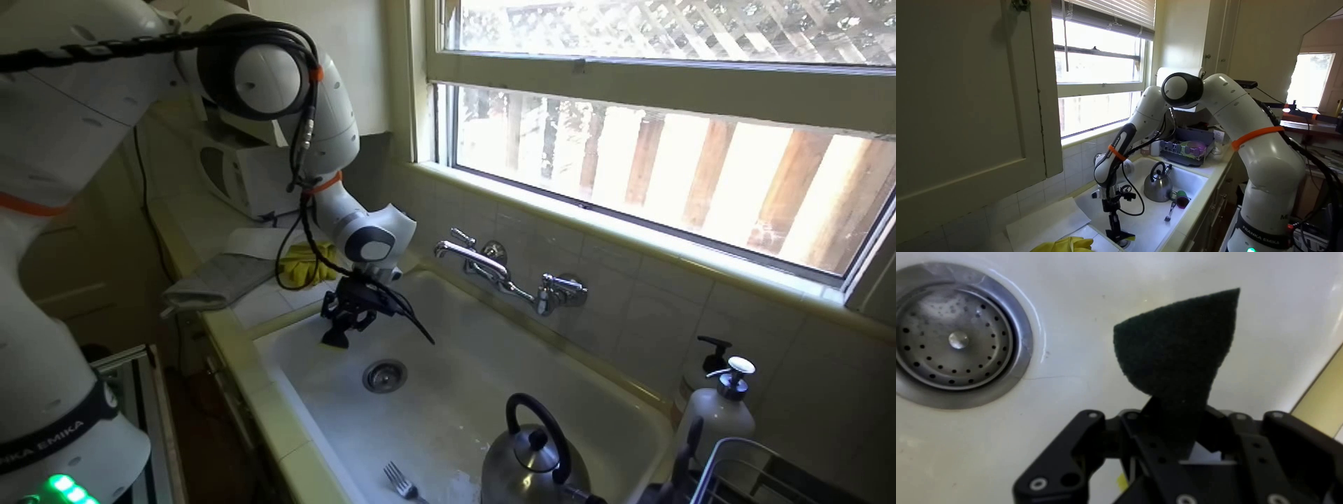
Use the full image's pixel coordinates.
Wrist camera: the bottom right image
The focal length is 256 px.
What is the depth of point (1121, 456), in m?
0.122
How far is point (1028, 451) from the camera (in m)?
0.239
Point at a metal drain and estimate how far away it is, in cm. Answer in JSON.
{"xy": [958, 339], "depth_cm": 20.6}
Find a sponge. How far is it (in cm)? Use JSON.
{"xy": [1179, 339], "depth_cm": 11.0}
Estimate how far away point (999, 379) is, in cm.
22.6
